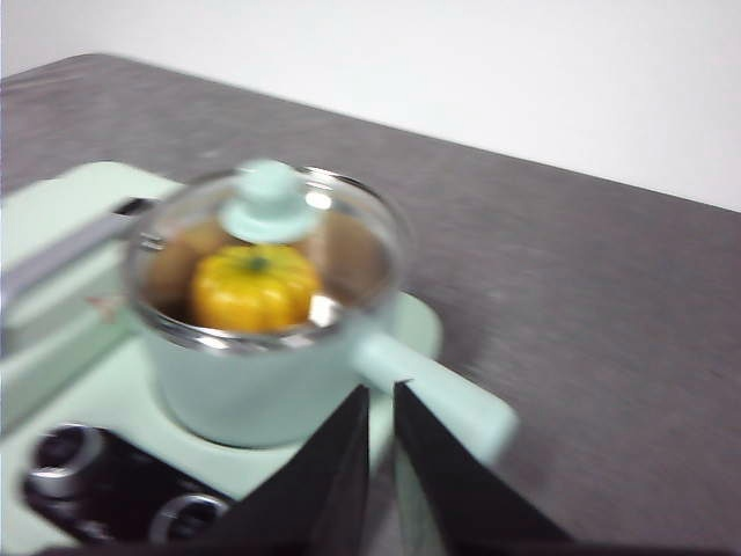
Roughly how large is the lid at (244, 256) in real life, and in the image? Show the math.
Real size ≈ 15.4 cm
Opposite edges: (122, 268), (408, 240)
Apparent size = √((408 − 122)² + (268 − 240)²) = 287 px
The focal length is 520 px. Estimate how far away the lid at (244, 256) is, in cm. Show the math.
Distance from the camera = focal length × real size / apparent size = 520 × 15.4 / 287 = 27.9 cm
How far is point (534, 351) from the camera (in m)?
0.43
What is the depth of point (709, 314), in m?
0.48
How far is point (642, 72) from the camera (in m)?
0.59
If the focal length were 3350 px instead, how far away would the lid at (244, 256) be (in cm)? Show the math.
Distance from the camera = focal length × real size / apparent size = 3350 × 15.4 / 287 = 179.8 cm
